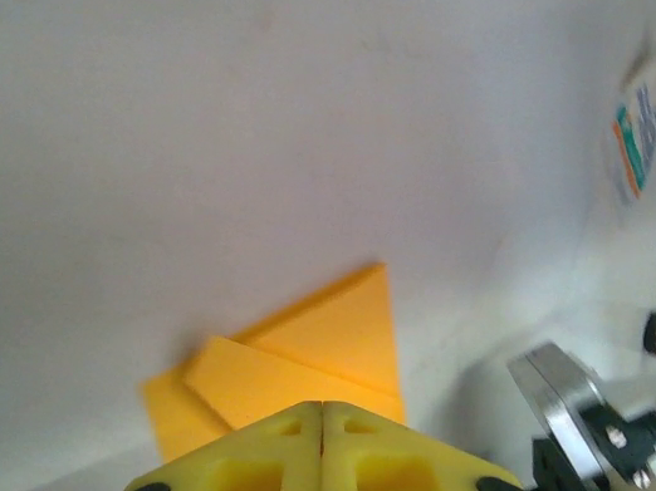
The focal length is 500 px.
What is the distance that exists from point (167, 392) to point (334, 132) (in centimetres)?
9.5

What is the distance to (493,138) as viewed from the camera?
0.772 feet

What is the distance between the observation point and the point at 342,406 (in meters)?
0.088

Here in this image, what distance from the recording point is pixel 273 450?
72 millimetres

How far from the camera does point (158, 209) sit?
124 millimetres

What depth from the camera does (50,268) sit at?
108mm

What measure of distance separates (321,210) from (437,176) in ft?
0.220

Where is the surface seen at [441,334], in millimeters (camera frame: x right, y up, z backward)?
(51, -40, -225)

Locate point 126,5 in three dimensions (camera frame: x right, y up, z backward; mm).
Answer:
(-47, 56, -113)

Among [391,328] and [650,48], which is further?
[650,48]

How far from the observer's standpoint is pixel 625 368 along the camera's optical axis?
446 millimetres

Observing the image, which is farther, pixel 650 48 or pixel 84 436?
pixel 650 48

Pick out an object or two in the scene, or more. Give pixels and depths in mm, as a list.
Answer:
- paper [326,345]: 172 mm

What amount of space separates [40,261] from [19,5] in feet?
0.175

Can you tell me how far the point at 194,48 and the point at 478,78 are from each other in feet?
0.458

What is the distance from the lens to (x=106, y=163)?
114mm

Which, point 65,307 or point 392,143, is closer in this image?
point 65,307

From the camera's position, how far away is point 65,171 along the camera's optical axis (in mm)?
108
